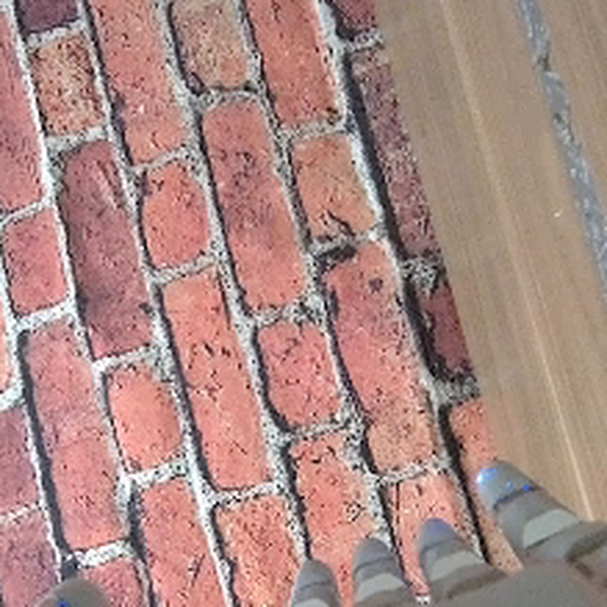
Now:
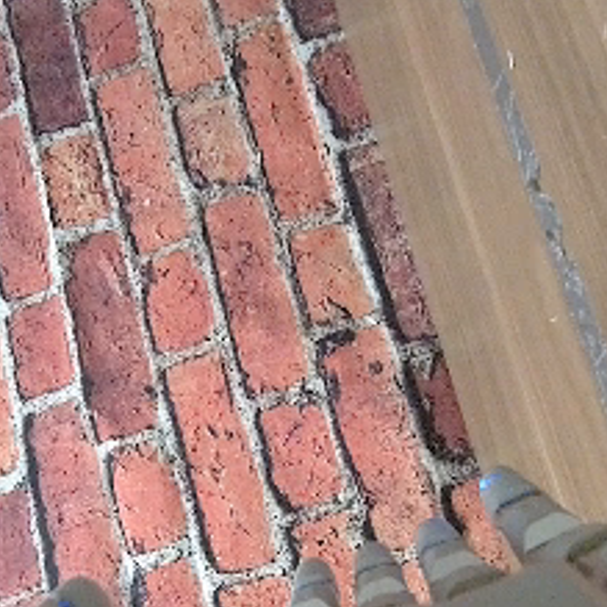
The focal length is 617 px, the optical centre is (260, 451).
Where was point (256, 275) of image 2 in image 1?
[254, 187]
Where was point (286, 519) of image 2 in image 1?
[283, 439]
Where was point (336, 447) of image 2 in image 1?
[334, 366]
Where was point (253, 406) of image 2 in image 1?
[251, 323]
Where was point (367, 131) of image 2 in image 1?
[372, 32]
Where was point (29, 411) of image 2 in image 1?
[23, 328]
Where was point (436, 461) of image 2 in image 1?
[435, 381]
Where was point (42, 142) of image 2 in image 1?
[31, 43]
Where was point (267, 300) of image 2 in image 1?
[265, 214]
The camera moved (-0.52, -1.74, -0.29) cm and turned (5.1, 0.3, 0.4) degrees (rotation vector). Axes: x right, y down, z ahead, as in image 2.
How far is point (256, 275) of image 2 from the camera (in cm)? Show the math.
Match in image 1: (254, 187)
Lens distortion: small, but non-square pixels can throw off triangulation
Estimated depth ≈ 56.3 cm
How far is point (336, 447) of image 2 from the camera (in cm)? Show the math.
Match in image 1: (334, 366)
Lens distortion: small, but non-square pixels can throw off triangulation
Estimated depth ≈ 52.9 cm
